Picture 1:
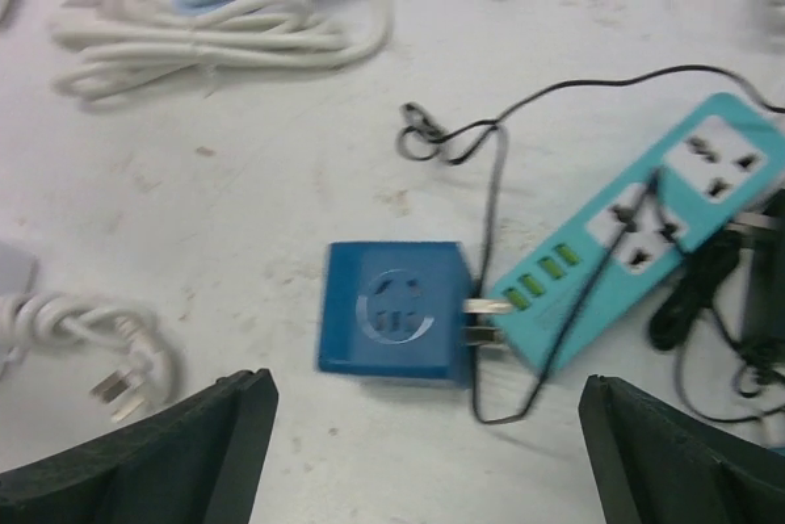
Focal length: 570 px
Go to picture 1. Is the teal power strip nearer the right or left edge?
right
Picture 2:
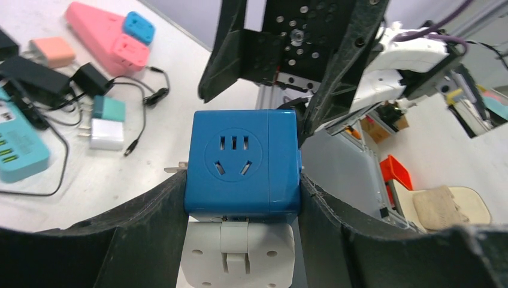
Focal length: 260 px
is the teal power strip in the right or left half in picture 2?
left
